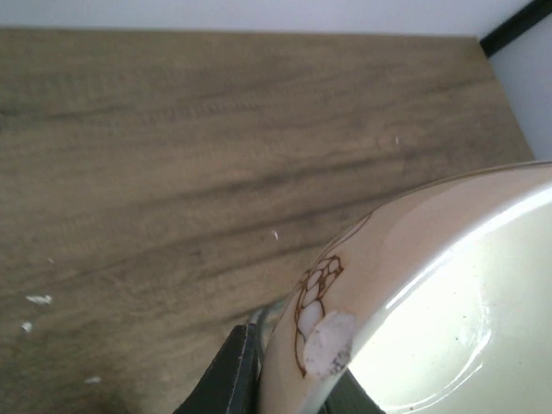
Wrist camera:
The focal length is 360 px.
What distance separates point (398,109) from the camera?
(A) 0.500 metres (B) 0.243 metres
A
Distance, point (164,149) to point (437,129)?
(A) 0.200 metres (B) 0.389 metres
B
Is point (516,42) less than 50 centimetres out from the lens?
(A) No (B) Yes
A
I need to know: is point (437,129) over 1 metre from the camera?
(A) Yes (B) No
B
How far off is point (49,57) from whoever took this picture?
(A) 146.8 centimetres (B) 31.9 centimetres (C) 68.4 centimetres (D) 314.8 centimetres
B
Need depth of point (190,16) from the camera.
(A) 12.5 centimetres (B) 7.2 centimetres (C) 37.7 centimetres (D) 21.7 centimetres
C
